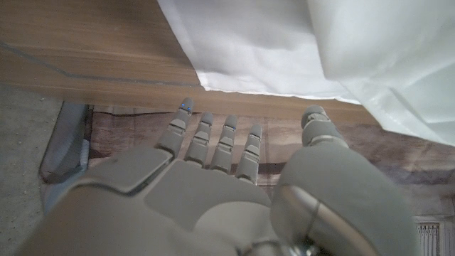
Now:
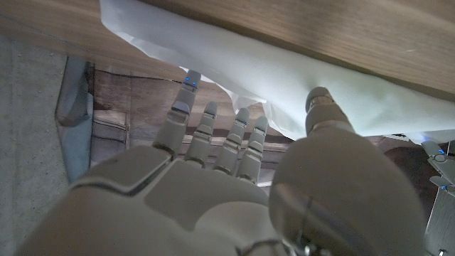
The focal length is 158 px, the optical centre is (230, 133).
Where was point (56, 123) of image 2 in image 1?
[39, 181]
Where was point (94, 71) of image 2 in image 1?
[93, 114]
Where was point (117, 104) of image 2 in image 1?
[118, 149]
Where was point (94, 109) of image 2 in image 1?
[90, 158]
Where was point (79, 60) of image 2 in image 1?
[76, 104]
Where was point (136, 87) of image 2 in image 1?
[140, 125]
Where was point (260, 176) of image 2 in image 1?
hidden
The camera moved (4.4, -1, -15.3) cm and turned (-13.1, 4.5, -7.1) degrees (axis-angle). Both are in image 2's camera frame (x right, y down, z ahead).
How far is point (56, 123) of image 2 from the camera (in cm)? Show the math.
Match in image 1: (39, 181)
Lens distortion: small
Corrected for the turn = (39, 181) rotated by (13.1, -4.5, 7.1) degrees = (9, 120)
Parallax in x = 9 − 56 = -47 px
Pixels from centre = 9 − 230 = -221 px
Depth = (focal length × move right − pixels from centre × move ahead) / parallax = (158 × 4.4 − (-221) × (-15.3)) / (-47) = (695.2 − 3381.3) / (-47) = -2686.1 / (-47) = 57.2 cm
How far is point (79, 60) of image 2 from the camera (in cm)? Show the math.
Match in image 1: (76, 104)
Lens distortion: small, but non-square pixels can throw off triangulation
Depth ≈ 59.2 cm
